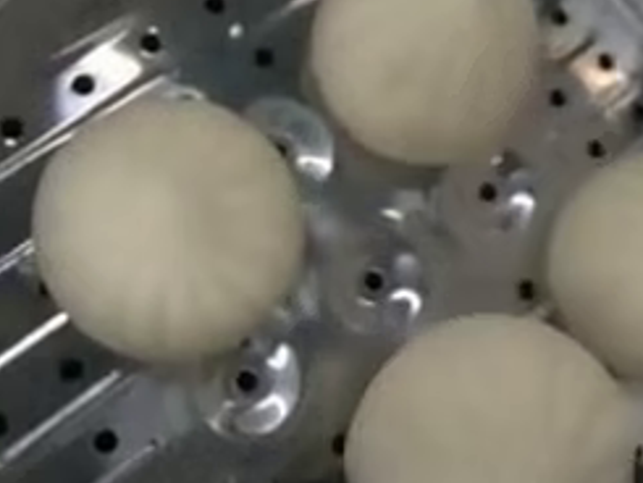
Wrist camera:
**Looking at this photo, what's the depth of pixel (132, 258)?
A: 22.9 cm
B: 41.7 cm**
A

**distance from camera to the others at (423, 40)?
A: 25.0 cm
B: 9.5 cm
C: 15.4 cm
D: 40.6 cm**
A

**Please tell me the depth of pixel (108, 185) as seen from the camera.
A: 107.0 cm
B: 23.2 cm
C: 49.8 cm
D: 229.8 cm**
B

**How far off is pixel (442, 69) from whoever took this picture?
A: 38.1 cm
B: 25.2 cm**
B

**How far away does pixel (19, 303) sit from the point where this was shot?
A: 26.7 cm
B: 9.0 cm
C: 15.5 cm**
A

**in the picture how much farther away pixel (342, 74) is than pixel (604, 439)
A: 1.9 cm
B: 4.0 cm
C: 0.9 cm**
B

